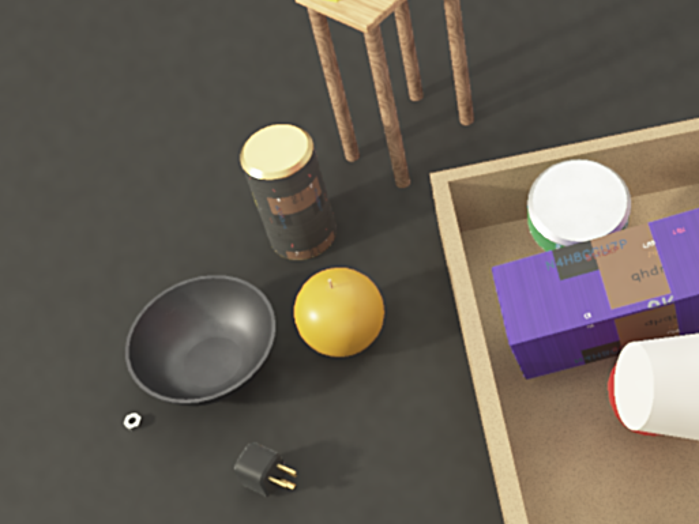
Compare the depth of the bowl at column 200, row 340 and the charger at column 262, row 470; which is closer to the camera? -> The charger is nearer the lens.
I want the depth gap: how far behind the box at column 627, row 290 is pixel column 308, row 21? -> Just about 0.450 m.
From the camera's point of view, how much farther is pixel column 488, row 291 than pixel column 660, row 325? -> Approximately 0.145 m.
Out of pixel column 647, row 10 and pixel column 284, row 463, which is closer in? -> I'd say pixel column 284, row 463.
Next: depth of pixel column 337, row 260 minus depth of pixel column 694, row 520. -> Just about 0.224 m.
